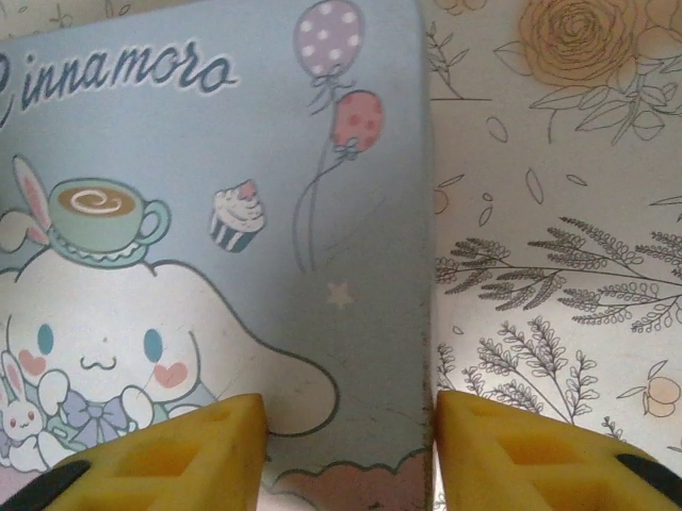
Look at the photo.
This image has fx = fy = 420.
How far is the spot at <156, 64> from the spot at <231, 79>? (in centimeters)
Close to 2.2 cm.
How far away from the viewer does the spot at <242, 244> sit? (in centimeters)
I'd estimate 9.5 cm.
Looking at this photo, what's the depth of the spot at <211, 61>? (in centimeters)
It's roughly 9.7 cm from the lens.
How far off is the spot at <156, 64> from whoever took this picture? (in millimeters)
Close to 101 mm.
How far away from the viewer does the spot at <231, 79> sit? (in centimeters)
9.6 cm, roughly.
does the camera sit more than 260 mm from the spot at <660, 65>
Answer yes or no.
No.
